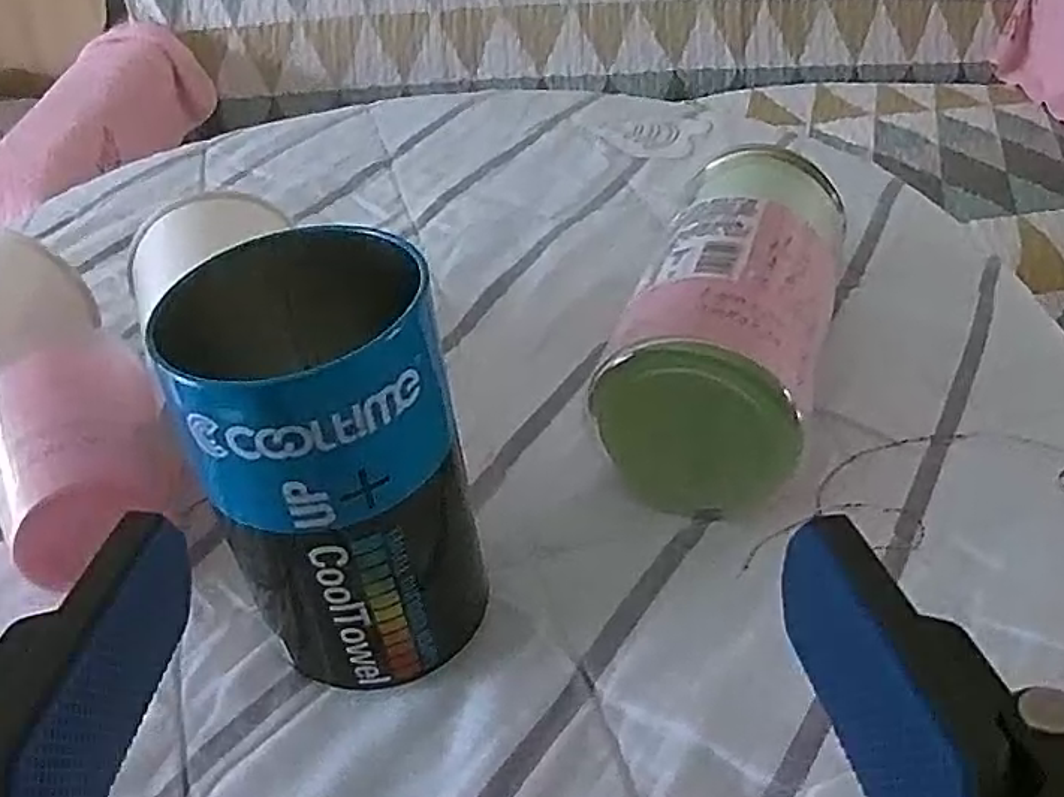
Could you estimate how far the blue can is from the camera? Tell me briefly.
Answer: Estimated at 185 millimetres.
Give your best guess for how wide the blue can is. Tell me briefly.
Answer: 58 millimetres, roughly.
